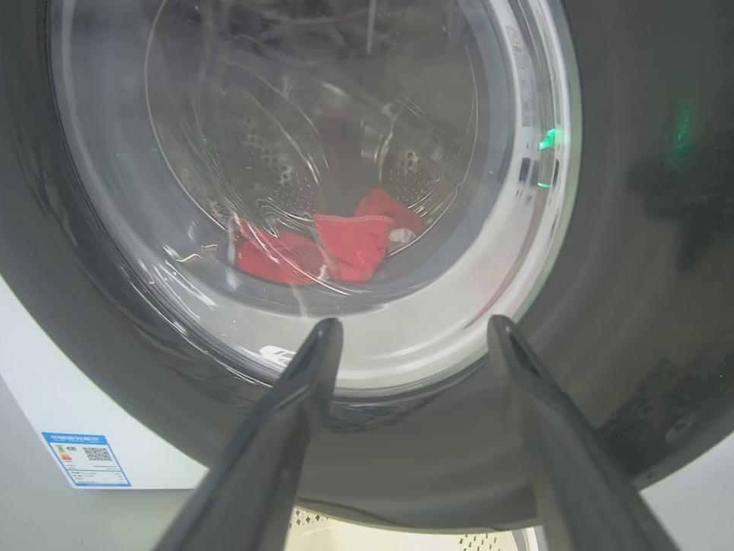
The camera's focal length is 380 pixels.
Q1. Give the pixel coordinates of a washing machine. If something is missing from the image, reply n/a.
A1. x=16, y=383

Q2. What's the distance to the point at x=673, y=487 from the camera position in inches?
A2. 20.8

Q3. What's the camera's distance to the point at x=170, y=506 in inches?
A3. 19.9

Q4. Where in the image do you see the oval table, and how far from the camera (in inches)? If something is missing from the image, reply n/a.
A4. n/a

